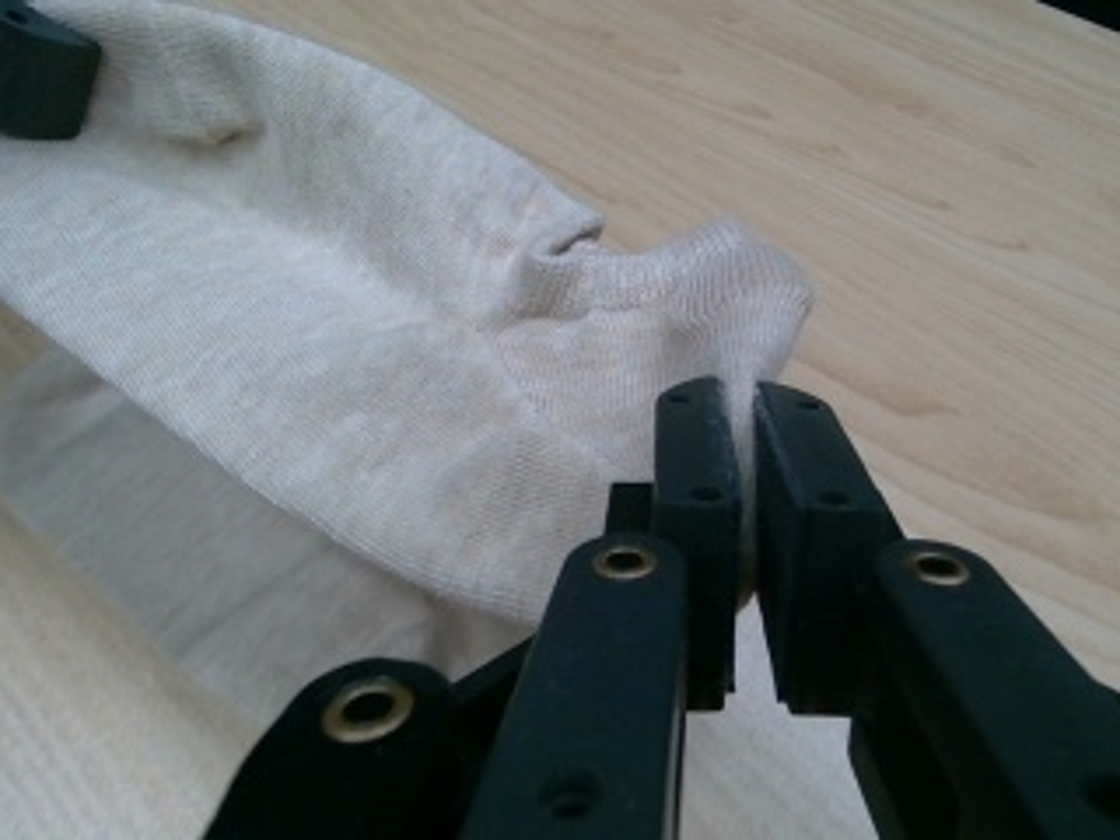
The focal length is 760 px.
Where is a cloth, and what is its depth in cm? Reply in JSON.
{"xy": [323, 442], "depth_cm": 11.0}
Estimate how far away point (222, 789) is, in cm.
14.0
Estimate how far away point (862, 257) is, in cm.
26.2
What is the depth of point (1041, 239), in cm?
28.1
